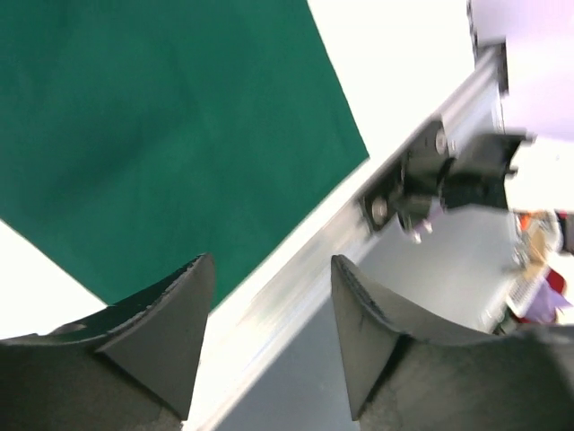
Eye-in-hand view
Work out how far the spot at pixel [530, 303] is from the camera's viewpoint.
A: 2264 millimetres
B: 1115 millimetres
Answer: B
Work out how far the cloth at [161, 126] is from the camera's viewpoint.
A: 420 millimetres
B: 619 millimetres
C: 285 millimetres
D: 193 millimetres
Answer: C
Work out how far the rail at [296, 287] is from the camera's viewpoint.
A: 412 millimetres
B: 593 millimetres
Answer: A
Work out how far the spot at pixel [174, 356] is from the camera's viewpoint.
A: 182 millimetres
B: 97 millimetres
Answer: B
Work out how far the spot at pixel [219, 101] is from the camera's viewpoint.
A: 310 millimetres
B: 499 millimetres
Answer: A
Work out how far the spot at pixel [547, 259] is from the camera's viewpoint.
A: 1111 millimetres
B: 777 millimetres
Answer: A
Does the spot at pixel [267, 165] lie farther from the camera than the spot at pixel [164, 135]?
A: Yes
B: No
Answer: A
